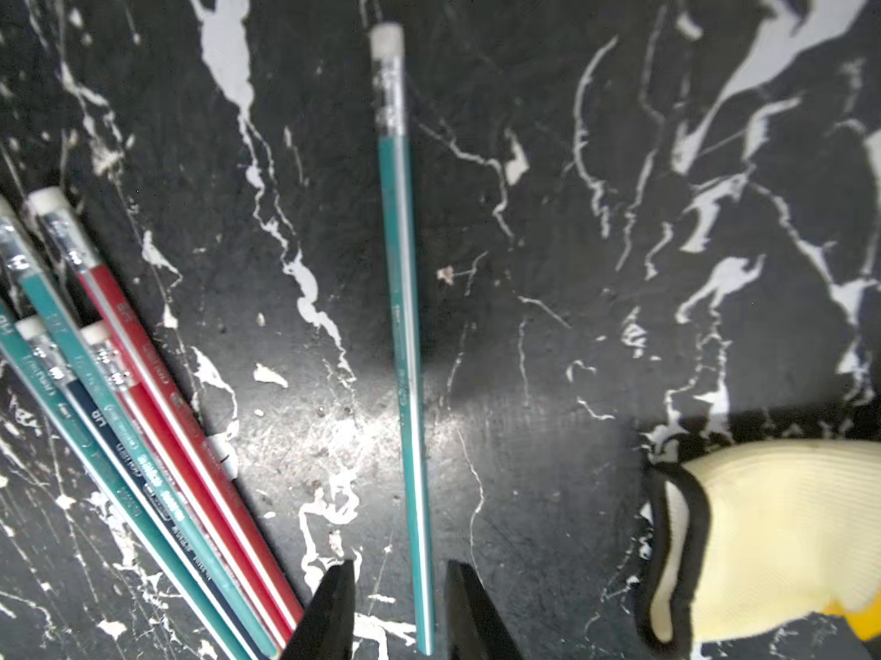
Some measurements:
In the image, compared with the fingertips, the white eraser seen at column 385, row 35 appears higher.
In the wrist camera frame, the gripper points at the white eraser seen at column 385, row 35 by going up.
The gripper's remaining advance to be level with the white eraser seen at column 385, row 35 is 5 cm.
